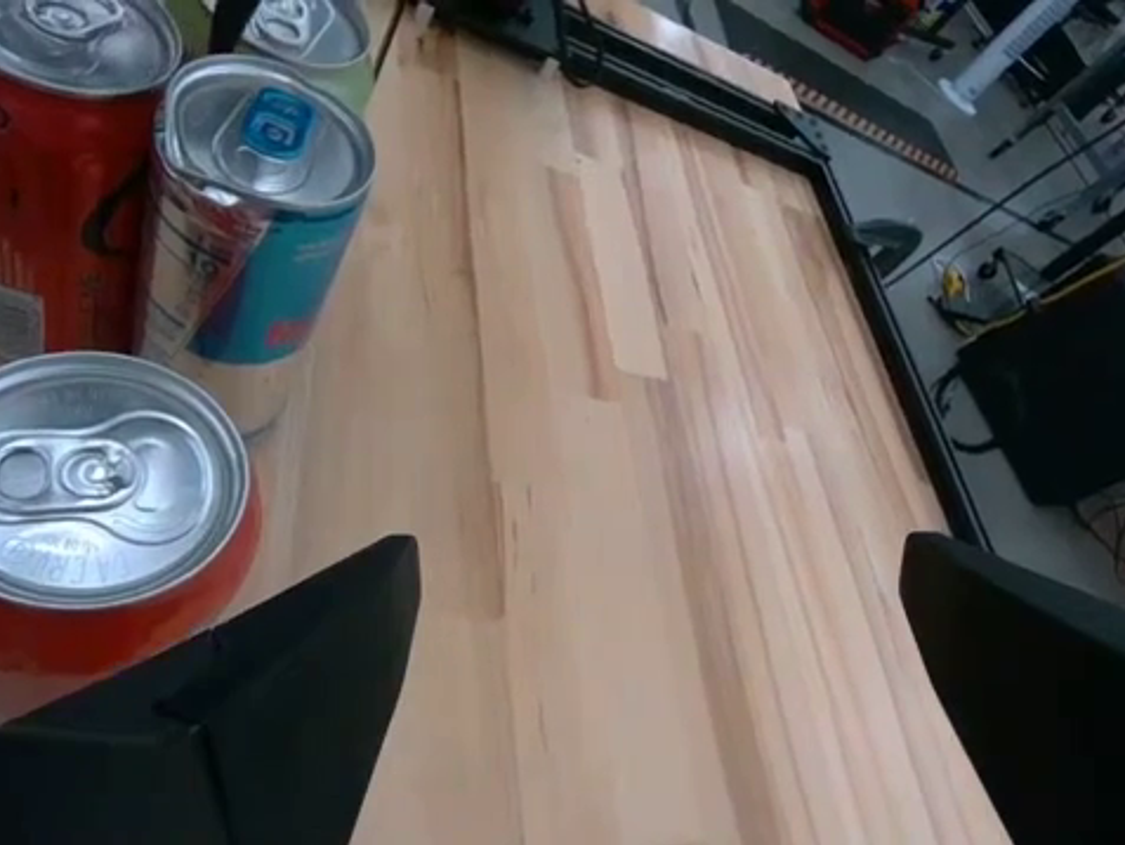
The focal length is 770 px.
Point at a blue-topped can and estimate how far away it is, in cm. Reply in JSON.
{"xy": [260, 142], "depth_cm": 19.2}
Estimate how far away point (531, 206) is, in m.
0.527
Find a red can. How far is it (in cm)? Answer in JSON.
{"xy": [67, 520], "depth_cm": 13.8}
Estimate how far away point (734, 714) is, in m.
0.398
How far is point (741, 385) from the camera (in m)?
0.550
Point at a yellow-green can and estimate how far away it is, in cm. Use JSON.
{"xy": [307, 34], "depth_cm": 23.6}
